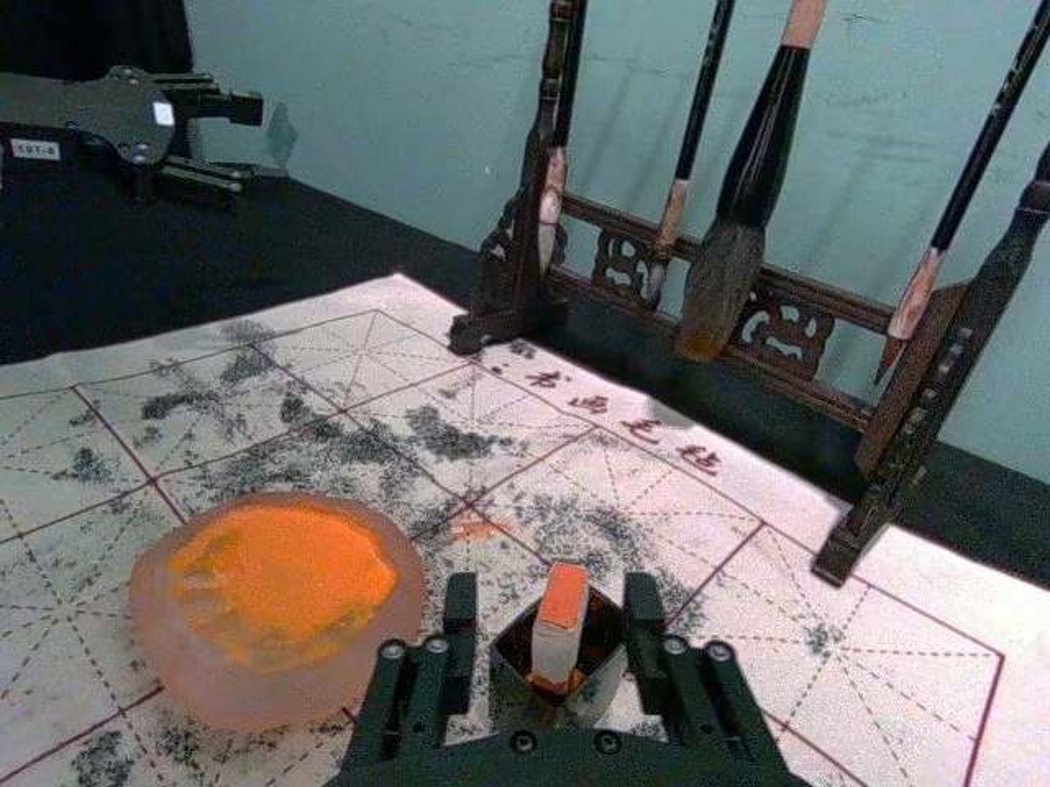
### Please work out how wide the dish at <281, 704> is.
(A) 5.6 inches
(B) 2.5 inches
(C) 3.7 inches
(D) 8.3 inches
C

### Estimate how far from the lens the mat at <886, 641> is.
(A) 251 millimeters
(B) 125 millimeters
A

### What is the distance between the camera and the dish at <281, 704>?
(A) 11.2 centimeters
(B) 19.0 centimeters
B

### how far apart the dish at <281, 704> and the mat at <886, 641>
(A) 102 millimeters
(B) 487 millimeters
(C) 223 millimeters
C

